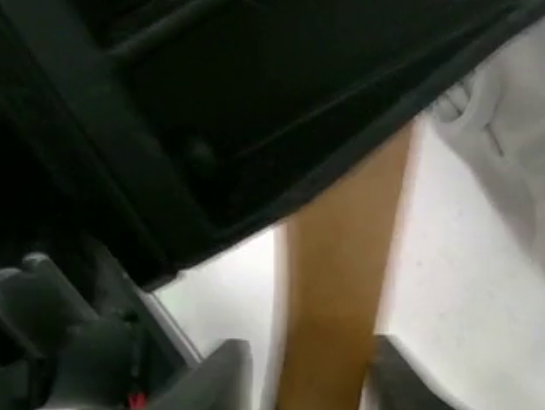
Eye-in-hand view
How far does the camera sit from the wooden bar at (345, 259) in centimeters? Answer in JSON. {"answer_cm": 11.4}
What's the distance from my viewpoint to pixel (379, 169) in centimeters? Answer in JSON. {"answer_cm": 11.0}
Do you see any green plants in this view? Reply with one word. No
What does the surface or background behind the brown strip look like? It is a plain, bright white surface.
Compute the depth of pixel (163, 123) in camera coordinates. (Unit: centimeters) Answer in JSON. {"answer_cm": 7.5}
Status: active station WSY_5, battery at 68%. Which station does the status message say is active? Station WSY_5
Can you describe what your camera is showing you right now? A large black object with ridges fills the upper left of a slightly blurry view. Below it, a brown, wood-coloured strip runs down to the bottom edge between two dark gripper fingers, against a white background. Something pale grey or white is partly visible at the upper right.
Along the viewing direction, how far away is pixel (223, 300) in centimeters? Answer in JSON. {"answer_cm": 38.7}
